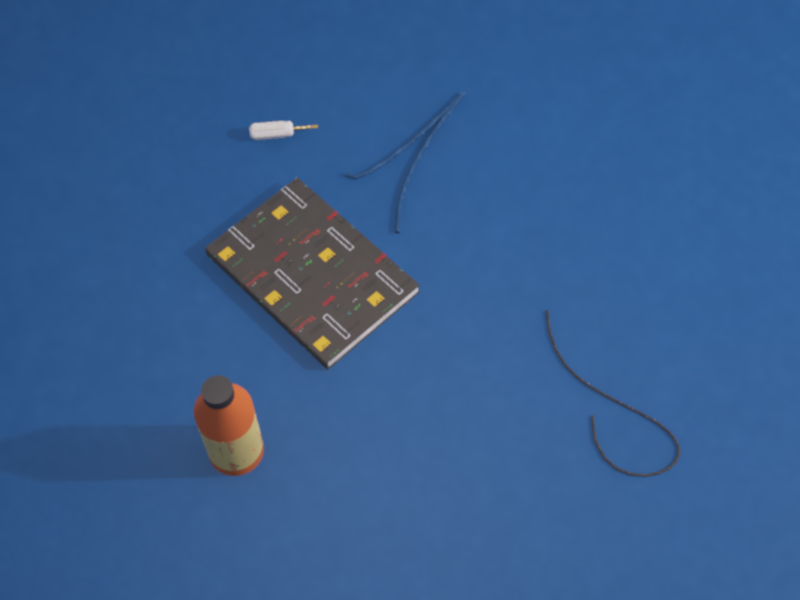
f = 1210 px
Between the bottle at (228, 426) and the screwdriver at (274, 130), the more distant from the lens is the screwdriver.
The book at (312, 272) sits 4.5 feet from the camera.
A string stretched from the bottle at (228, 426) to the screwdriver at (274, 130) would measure 1.4 feet.
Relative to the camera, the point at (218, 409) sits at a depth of 3.8 feet.
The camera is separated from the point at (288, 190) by 4.6 feet.
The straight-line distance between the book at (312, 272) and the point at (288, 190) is 0.4 feet.
